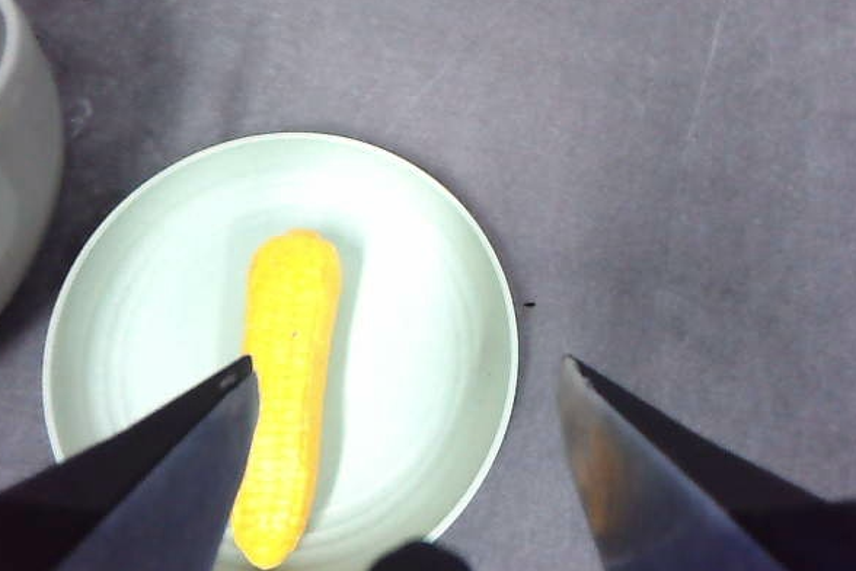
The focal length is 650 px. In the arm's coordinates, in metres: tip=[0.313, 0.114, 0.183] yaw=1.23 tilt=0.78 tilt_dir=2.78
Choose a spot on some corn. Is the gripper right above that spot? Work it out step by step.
Corn: pixel (296, 276)
Where the gripper would land: (392, 455)
Gap right in the image ~ -0.043 m
Gap up in the image ~ 0.067 m
Image right, in the arm's axes = (cos(yaw), sin(yaw)) = (cos(1.23), sin(1.23)) = (0.334, 0.942)
Image up, in the arm's axes = (-sin(yaw), cos(yaw)) = (-0.942, 0.334)
Move = gap right * image right + gap up * image up = -0.043 * (0.334, 0.942) + 0.067 * (-0.942, 0.334) = (-0.077, -0.018) m
Goal = tip + move = (0.313, 0.114) + (-0.077, -0.018) = (0.236, 0.096) m
Distance to move = sqrt((-0.077)**2 + (-0.018)**2) = 0.079 m
Lined up (within 0.02 m)? 0.079 >= 0.02, so no
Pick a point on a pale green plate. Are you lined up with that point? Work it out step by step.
Pale green plate: pixel (146, 319)
Where the gripper would land: (392, 455)
Gap right in the image ~ -0.115 m
Gap up in the image ~ 0.057 m
Image right, in the arm's axes = (cos(yaw), sin(yaw)) = (cos(1.23), sin(1.23)) = (0.334, 0.942)
Image up, in the arm's axes = (-sin(yaw), cos(yaw)) = (-0.942, 0.334)
Move = gap right * image right + gap up * image up = -0.115 * (0.334, 0.942) + 0.057 * (-0.942, 0.334) = (-0.092, -0.089) m
Goal = tip + move = (0.313, 0.114) + (-0.092, -0.089) = (0.221, 0.025) m
Distance to move = sqrt((-0.092)**2 + (-0.089)**2) = 0.128 m
Lined up (within 0.02 m)? 0.128 >= 0.02, so no
